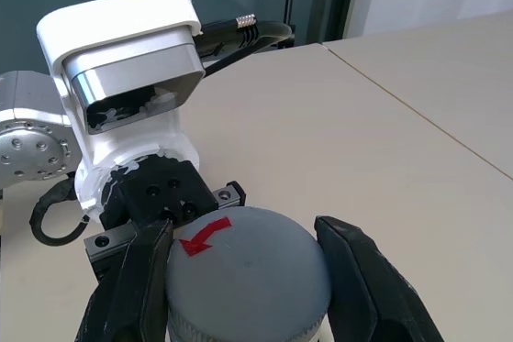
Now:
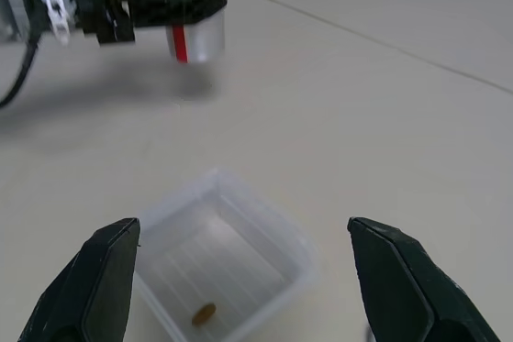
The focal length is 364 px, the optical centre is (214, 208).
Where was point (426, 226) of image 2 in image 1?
out of view
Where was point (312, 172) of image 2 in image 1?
hidden
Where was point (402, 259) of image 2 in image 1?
on the gripper
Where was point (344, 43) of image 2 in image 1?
[473, 172]
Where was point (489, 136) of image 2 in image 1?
out of view
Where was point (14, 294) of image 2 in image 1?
out of view
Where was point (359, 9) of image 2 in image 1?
[493, 128]
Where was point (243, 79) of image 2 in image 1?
[358, 194]
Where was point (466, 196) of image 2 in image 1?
out of view
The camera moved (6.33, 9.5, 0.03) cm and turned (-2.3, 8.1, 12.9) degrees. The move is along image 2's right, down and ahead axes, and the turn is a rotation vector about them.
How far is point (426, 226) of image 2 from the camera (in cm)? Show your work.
In image 1: out of view, so can't triangulate
Depth by eye ≈ 28.1 cm
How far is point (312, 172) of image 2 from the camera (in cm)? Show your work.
In image 1: hidden, so can't triangulate
Depth by eye ≈ 33.1 cm
